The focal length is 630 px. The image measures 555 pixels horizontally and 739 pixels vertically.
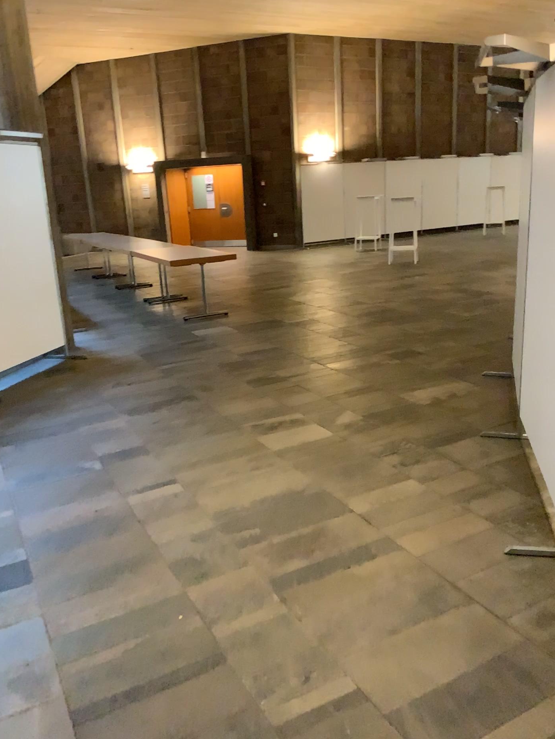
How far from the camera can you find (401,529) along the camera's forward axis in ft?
9.19

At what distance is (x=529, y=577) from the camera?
2422 mm

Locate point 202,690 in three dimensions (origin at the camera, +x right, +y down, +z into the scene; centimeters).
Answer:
(-23, 100, 198)

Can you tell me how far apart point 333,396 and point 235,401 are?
0.71 metres

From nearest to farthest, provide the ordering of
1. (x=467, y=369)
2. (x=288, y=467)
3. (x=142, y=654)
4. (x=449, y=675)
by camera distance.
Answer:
1. (x=449, y=675)
2. (x=142, y=654)
3. (x=288, y=467)
4. (x=467, y=369)

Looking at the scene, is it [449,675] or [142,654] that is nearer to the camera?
[449,675]

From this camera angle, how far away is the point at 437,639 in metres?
2.14

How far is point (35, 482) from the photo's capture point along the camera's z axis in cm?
345

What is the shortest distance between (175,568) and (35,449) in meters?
1.69

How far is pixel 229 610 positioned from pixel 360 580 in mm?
520

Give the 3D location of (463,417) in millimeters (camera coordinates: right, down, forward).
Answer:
(1184, 302, 4018)

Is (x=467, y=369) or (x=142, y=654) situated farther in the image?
(x=467, y=369)

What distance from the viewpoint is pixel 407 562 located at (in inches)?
101

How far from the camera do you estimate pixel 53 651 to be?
217cm

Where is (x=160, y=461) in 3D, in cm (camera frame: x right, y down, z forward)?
(-67, 53, 364)

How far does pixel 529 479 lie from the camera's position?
317 centimetres

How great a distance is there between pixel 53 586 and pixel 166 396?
2.31m

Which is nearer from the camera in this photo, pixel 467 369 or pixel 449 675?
pixel 449 675

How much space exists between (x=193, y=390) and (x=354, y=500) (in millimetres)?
2090

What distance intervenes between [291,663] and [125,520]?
1234 millimetres

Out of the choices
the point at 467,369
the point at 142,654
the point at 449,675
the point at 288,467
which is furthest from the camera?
the point at 467,369

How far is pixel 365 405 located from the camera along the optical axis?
14.3ft

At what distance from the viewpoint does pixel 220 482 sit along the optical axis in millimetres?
3356
